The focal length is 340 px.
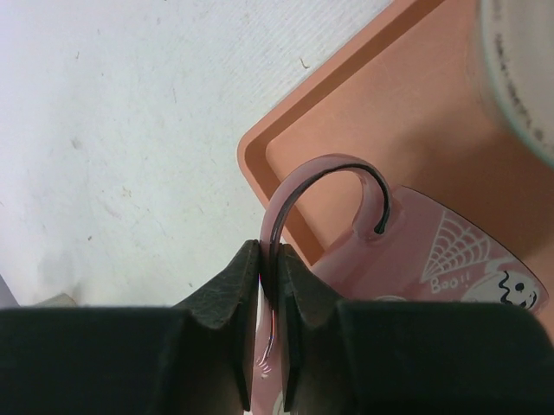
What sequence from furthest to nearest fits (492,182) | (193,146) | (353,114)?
(193,146) → (353,114) → (492,182)

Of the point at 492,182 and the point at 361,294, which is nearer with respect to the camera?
the point at 361,294

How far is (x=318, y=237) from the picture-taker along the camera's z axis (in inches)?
9.87

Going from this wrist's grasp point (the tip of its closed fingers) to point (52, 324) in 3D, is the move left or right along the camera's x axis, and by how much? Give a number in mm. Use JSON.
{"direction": "left", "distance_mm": 19}

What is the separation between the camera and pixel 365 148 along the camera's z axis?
214 millimetres

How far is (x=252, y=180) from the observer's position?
24.1 centimetres

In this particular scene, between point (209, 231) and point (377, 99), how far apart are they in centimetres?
20.1

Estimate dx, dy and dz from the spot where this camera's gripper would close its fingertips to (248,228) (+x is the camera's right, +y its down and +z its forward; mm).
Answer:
(-21, 1, 155)

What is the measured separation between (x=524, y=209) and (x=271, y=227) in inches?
5.79

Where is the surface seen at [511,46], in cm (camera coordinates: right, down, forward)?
(3.9, -2.7, 5.6)

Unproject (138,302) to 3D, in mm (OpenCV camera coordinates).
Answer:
(-176, 124, 439)

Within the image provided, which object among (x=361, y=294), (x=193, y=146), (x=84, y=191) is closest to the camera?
(x=361, y=294)

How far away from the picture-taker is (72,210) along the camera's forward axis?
1.512ft

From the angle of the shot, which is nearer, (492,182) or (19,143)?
(492,182)

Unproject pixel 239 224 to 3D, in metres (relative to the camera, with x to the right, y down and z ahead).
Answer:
(-0.032, 0.016, 0.309)

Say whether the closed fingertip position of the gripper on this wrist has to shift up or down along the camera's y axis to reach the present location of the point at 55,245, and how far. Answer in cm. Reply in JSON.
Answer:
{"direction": "down", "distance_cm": 4.2}

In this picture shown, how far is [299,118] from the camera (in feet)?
0.753

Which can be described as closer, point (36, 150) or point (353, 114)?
point (353, 114)

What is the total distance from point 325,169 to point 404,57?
108 mm

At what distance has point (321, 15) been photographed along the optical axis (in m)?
0.219

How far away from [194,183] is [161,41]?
128 mm

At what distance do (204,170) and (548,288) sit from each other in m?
0.261

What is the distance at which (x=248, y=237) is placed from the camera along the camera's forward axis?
12.10 inches

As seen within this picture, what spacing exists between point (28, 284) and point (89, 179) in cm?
35.9

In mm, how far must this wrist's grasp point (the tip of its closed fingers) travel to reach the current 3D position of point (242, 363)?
85

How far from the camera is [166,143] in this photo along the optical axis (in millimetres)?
327

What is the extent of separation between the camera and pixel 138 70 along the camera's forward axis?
31.9 cm
